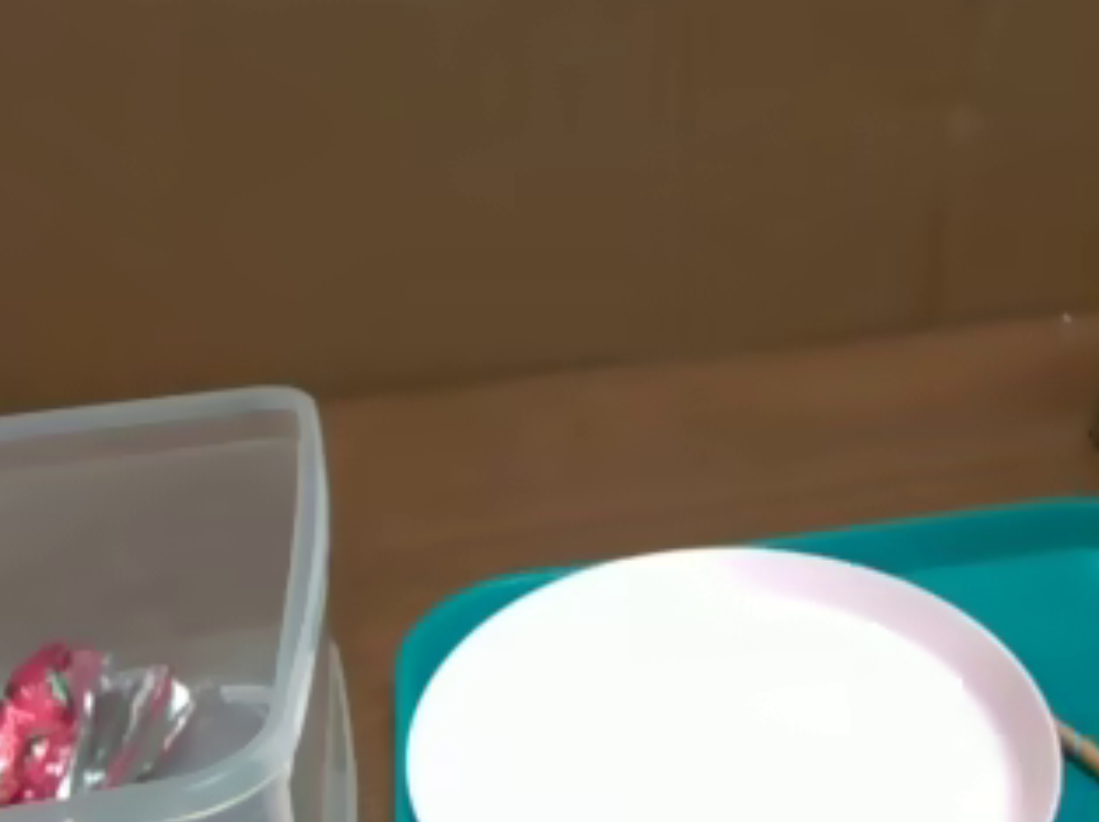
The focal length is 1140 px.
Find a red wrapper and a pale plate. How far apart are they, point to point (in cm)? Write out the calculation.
Red wrapper: at (36, 729), depth ≈ 33.0 cm
Pale plate: at (729, 767), depth ≈ 33.9 cm
Difference across the image ≈ 20.3 cm
Depth difference = 33.9 - 33.0 = 0.9 cm
Straight-line distance = √(difference across the image² + depth difference²) = √(20.3² + 0.9²) = 20.3 cm
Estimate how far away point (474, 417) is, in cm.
57.5
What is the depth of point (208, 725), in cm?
36.7
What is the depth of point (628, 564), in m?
0.401
